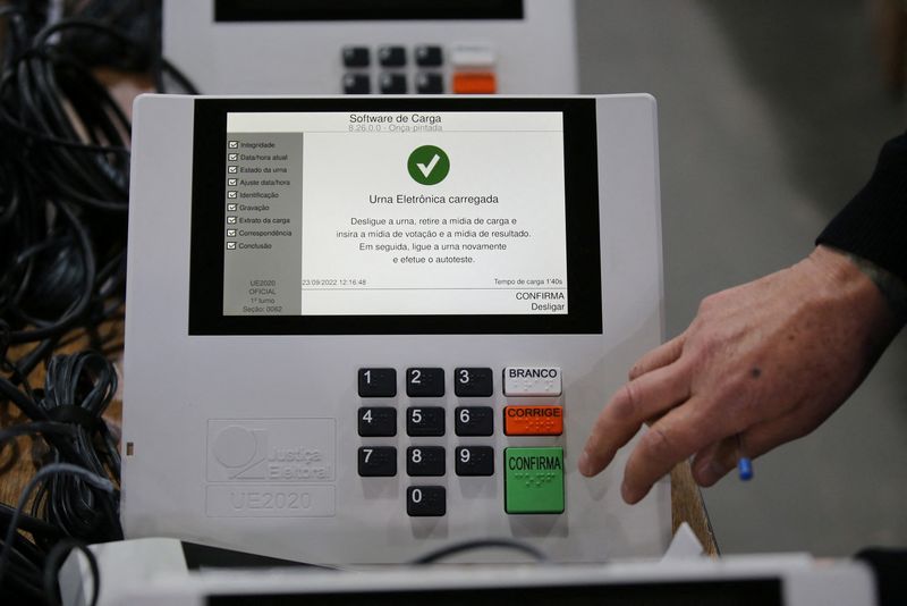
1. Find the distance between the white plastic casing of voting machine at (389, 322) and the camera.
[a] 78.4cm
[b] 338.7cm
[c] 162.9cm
a
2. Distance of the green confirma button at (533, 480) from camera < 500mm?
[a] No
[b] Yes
a
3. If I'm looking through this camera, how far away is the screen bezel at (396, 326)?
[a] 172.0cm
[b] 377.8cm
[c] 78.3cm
c
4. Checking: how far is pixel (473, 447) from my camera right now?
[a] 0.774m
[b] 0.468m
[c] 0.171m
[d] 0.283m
a
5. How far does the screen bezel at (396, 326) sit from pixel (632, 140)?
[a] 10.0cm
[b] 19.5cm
b
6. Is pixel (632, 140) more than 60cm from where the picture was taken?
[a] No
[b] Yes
b
